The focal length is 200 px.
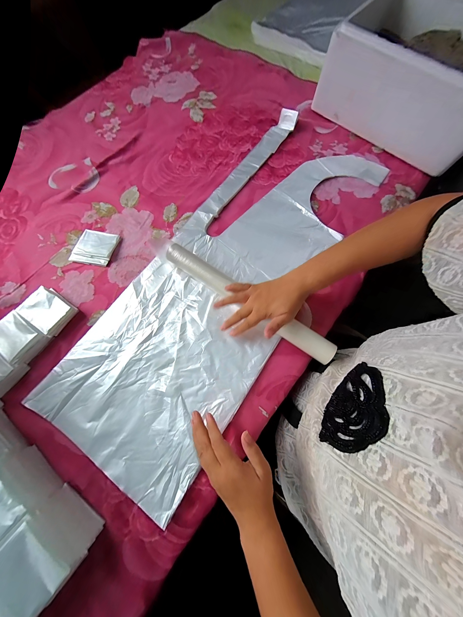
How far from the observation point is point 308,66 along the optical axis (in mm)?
595

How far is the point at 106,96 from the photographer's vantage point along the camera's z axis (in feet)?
1.953

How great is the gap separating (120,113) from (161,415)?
0.792 m

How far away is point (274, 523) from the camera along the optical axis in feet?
0.820

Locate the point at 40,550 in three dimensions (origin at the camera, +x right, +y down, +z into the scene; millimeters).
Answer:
(-236, 300, 253)

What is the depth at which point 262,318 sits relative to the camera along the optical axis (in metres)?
0.340

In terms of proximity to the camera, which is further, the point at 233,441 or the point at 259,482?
the point at 233,441

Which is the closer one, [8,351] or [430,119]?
[8,351]

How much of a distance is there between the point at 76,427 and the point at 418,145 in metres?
0.898

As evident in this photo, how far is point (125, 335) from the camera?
1.282 ft

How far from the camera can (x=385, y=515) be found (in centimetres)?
15.7

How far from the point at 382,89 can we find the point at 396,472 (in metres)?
0.684

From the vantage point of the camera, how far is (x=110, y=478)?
32.1cm

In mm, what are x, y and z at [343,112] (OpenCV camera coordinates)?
(278, -486, 507)

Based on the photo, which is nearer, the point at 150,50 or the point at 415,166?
the point at 415,166

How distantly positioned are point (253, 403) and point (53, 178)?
0.700 m

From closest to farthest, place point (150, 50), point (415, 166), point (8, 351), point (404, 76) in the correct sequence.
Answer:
point (8, 351) → point (404, 76) → point (415, 166) → point (150, 50)

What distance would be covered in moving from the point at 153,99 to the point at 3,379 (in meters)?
0.777

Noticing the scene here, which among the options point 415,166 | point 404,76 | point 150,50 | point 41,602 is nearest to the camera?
point 41,602

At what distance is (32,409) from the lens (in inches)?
13.65

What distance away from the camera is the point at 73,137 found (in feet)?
1.800

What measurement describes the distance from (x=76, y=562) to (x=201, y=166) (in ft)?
2.426

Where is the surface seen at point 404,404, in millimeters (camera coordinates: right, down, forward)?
(157, 88, 185)
